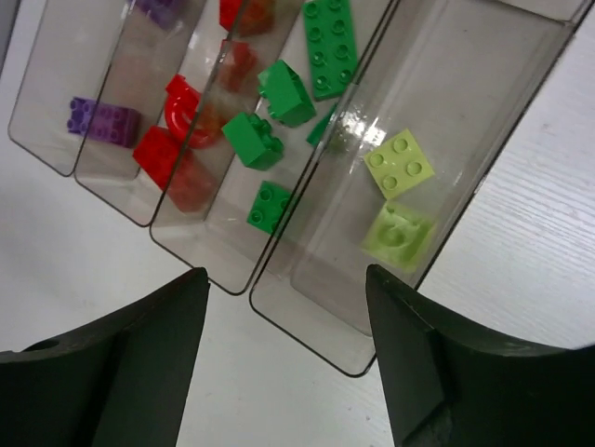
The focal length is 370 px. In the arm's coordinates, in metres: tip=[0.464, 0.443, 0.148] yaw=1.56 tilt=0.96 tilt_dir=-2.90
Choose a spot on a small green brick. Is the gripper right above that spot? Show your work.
Small green brick: at (397, 165)
Where the gripper would land: (347, 259)
Offset right in the picture ≈ 0.037 m
Offset up in the picture ≈ 0.057 m
Picture right, in the arm's axes = (cos(yaw), sin(yaw)) = (cos(1.56), sin(1.56)) = (0.011, 1.000)
Picture up, in the arm's axes = (-sin(yaw), cos(yaw)) = (-1.000, 0.011)
Move = offset right × picture right + offset up × picture up = 0.037 × (0.011, 1.000) + 0.057 × (-1.000, 0.011) = (-0.057, 0.038) m
Goal = tip + move = (0.464, 0.443) + (-0.057, 0.038) = (0.407, 0.481) m
Distance to move = √((-0.057)² + 0.038²) = 0.069 m
Lined up (within 0.02 m)? 0.069 ≥ 0.02, so no
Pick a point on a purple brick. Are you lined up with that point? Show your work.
Purple brick: at (114, 125)
Where the gripper would land: (347, 259)
Offset right in the picture ≈ -0.161 m
Offset up in the picture ≈ 0.099 m
Picture right, in the arm's axes = (cos(yaw), sin(yaw)) = (cos(1.56), sin(1.56)) = (0.011, 1.000)
Picture up, in the arm's axes = (-sin(yaw), cos(yaw)) = (-1.000, 0.011)
Move = offset right × picture right + offset up × picture up = -0.161 × (0.011, 1.000) + 0.099 × (-1.000, 0.011) = (-0.101, -0.160) m
Goal = tip + move = (0.464, 0.443) + (-0.101, -0.160) = (0.363, 0.283) m
Distance to move = √((-0.101)² + (-0.160)²) = 0.189 m
Lined up (within 0.02 m)? 0.189 ≥ 0.02, so no
